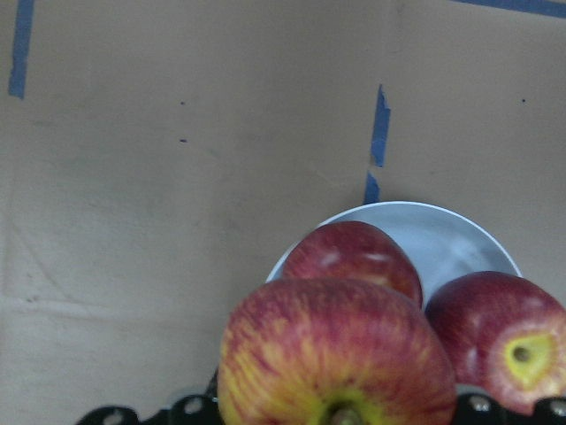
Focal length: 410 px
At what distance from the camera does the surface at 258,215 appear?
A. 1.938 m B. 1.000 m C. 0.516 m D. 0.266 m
D
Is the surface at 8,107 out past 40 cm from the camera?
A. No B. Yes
A
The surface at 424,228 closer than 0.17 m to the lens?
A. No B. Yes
A
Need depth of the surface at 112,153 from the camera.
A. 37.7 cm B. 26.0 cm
B
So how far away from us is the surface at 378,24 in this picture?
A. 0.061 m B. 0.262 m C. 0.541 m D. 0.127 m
B
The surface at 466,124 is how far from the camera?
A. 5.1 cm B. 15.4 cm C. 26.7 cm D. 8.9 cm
C
